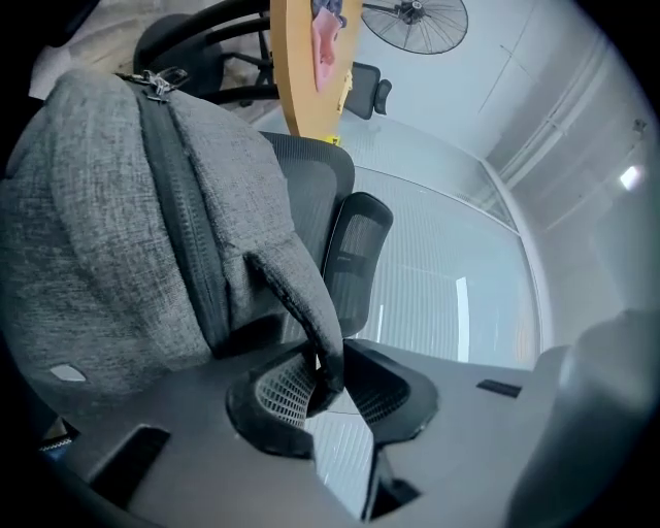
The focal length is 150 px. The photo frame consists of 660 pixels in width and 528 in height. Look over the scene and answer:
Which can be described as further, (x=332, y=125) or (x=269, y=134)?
(x=332, y=125)

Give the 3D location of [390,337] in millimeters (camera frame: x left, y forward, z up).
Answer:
(-202, 483, -257)

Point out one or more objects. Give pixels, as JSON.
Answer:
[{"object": "bag", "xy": [103, 206]}]

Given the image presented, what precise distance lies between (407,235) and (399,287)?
243 millimetres

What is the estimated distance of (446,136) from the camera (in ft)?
3.826

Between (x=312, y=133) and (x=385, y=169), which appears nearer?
(x=312, y=133)

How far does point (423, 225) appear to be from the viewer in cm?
67.4

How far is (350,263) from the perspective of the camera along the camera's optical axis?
37.9 cm

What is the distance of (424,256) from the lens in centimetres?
61.4

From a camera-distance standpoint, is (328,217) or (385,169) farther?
(385,169)

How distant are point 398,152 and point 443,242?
2.368ft

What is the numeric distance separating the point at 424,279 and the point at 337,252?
16.93 inches

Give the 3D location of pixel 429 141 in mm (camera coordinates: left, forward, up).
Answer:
(-909, 1080, 1119)

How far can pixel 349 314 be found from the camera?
1.285 ft

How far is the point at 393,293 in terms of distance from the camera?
54.1 centimetres

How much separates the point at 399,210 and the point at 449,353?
0.654 m

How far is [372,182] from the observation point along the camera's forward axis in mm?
739

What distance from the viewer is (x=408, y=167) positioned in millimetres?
836
